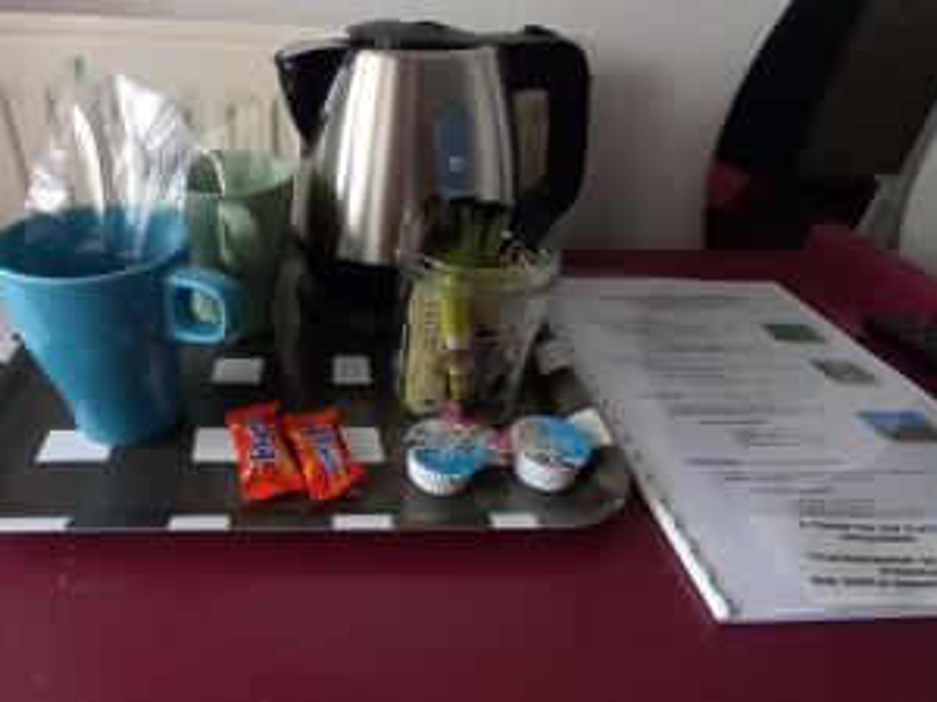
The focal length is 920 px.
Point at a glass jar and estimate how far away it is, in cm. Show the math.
Location: (470, 332)
Edges: (413, 413), (545, 244)
Size in the image = √((545 − 413)² + (413 − 244)²) = 214 px
True size ≈ 11.3 cm
Distance from the camera = focal length × true size ÷ size in the image = 920 × 11.3 ÷ 214 = 48.6 cm
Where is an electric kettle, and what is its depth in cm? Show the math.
Location: (420, 145)
Edges: (295, 223), (576, 45)
Size in the image = √((576 − 295)² + (223 − 45)²) = 333 px
True size ≈ 19.2 cm
Distance from the camera = focal length × true size ÷ size in the image = 920 × 19.2 ÷ 333 = 53.0 cm
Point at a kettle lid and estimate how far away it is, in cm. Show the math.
Location: (413, 35)
Edges: (348, 32), (488, 39)
Size in the image = √((488 − 348)² + (39 − 32)²) = 140 px
True size ≈ 7.9 cm
Distance from the camera = focal length × true size ÷ size in the image = 920 × 7.9 ÷ 140 = 51.9 cm
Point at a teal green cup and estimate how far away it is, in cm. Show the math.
Location: (110, 313)
Edges: (32, 216), (179, 413)
Size in the image = √((179 − 32)² + (413 − 216)²) = 246 px
True size ≈ 11.8 cm
Distance from the camera = focal length × true size ÷ size in the image = 920 × 11.8 ÷ 246 = 44.1 cm
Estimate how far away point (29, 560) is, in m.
0.417
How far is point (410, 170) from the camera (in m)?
0.523
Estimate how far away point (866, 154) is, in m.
0.687
